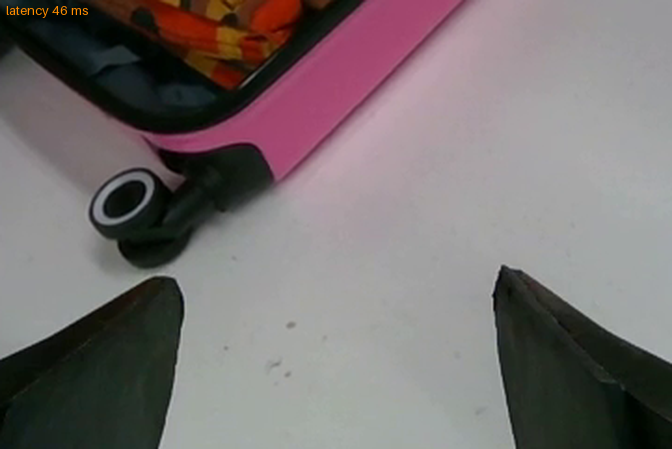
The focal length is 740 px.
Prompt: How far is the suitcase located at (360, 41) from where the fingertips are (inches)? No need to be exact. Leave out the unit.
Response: 14

